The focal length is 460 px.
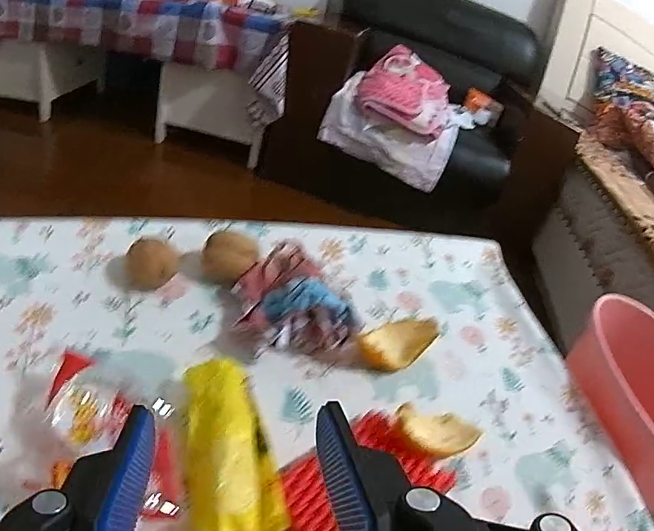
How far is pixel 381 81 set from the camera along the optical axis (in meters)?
1.29

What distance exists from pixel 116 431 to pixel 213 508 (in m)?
0.06

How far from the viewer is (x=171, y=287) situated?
11.37 inches

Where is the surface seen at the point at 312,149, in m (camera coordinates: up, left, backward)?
(0.357, 0.036, -1.387)

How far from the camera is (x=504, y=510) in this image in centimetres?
23.1

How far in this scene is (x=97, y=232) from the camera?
296 millimetres

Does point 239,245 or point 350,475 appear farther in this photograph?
point 239,245

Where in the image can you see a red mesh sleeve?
(309, 502)

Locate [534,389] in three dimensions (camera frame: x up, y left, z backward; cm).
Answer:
(-9.1, -16.5, -32.1)

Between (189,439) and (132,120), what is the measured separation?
5.707 ft

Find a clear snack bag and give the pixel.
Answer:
[80,406]

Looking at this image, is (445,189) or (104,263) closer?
(104,263)

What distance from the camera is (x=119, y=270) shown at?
0.935 feet

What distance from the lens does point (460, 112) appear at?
1.43 metres

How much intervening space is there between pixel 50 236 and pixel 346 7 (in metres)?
1.67

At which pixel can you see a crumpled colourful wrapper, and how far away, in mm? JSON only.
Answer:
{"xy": [295, 307], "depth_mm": 255}

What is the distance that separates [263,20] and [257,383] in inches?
49.62

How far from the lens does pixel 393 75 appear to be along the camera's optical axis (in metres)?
1.36

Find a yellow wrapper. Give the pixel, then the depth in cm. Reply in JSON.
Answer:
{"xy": [232, 458], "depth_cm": 18.2}

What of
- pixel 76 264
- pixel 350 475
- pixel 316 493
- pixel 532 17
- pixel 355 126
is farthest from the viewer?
pixel 532 17

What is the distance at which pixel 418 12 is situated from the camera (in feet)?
5.07

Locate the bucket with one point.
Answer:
[635,392]
